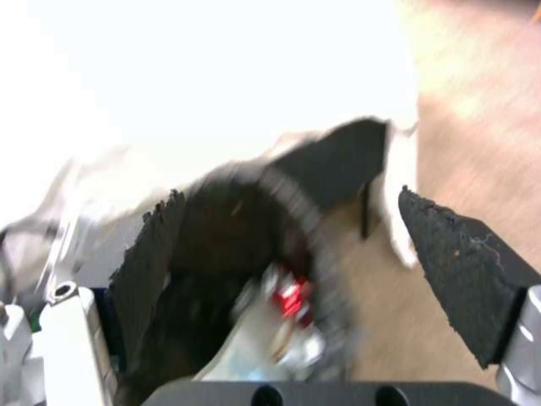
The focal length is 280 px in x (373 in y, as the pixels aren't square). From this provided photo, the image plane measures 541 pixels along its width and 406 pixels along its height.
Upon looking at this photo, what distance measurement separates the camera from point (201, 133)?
46.9cm

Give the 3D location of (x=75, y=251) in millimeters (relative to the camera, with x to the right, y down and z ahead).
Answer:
(-323, 62, 449)

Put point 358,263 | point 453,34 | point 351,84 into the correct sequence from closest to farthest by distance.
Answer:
1. point 351,84
2. point 358,263
3. point 453,34

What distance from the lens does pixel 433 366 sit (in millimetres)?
620

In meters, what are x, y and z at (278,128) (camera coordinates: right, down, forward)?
(0.012, -0.102, 0.511)

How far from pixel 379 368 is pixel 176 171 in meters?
0.557

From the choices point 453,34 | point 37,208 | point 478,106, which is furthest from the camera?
point 453,34

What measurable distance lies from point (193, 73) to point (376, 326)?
2.007ft

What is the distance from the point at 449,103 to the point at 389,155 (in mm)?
780

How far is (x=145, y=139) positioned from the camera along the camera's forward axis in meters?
0.432

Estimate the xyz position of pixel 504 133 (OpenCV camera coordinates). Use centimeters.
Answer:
(86.6, -18.9, 102.2)

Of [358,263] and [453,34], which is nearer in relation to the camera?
[358,263]

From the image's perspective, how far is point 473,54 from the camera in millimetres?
1413

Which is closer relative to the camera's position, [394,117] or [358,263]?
[394,117]

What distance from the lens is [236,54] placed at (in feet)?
1.573

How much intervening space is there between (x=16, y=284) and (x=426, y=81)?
1576 millimetres

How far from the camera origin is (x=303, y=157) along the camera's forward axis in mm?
590

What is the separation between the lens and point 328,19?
1.688ft

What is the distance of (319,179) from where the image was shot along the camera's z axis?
0.647 m

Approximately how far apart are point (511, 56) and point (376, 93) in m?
1.289

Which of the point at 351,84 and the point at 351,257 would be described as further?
the point at 351,257

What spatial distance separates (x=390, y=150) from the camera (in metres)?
0.642

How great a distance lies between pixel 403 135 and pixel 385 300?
1.082 feet
